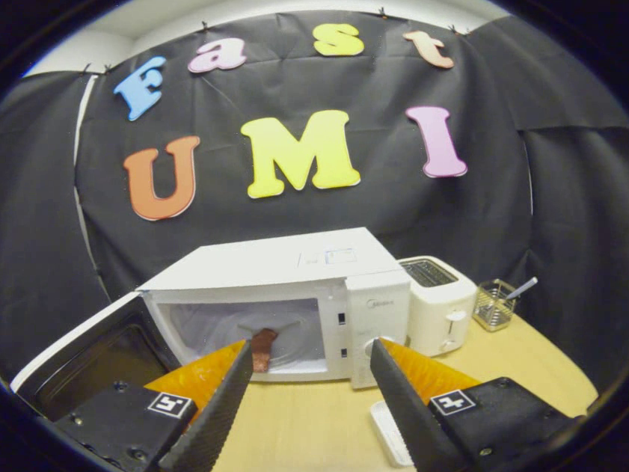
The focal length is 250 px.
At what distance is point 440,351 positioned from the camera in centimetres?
36.8

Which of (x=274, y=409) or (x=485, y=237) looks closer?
(x=274, y=409)

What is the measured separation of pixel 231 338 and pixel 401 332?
1.180 ft

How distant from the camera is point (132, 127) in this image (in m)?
0.641

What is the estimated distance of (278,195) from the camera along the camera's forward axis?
29.81 inches

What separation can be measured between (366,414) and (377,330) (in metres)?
0.181

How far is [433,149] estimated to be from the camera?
69.7cm

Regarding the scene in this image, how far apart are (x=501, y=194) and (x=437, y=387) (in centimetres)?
95.9

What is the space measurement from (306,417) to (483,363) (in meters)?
0.357

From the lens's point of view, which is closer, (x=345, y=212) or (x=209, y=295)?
(x=209, y=295)

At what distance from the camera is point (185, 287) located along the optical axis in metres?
0.296

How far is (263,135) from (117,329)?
0.731 metres

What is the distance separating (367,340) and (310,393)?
18.4 centimetres

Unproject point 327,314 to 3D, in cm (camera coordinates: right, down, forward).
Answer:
(1.9, 11.9, 30.3)

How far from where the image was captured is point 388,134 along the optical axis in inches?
27.98

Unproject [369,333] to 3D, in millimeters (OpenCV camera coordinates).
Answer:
(73, 141, 279)

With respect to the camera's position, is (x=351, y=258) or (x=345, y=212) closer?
(x=351, y=258)

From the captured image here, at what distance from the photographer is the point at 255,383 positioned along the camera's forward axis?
1.206ft

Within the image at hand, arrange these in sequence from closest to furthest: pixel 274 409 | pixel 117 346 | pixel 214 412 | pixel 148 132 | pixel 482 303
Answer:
pixel 214 412
pixel 117 346
pixel 274 409
pixel 482 303
pixel 148 132

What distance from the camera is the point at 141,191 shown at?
684mm

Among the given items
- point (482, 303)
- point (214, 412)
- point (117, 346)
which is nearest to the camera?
point (214, 412)

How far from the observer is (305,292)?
292 millimetres

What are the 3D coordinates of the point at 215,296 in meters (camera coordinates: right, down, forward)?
(-0.136, 0.093, 0.297)
